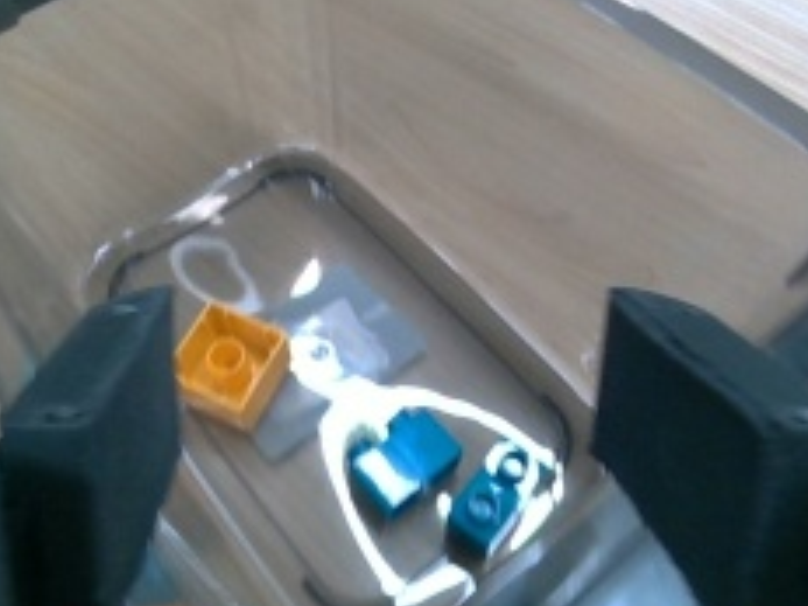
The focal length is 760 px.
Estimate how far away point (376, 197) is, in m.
0.319
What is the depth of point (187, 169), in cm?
32.8
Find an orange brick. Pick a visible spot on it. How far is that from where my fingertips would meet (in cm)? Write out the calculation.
Where the fingertips would meet: pixel (387, 337), depth ≈ 11.2 cm
Orange brick: pixel (229, 362), depth ≈ 26.2 cm
Forward = object depth − fingertip depth = 26.2 − 11.2 = 15.0 cm
Right of the fingertips ≈ -4.2 cm
Down from the fingertips ≈ 1.7 cm
Total distance = √(forward² + right² + down²) = √(15.0² + (-4.2)² + 1.7²) = 15.7 cm
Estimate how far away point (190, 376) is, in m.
0.258
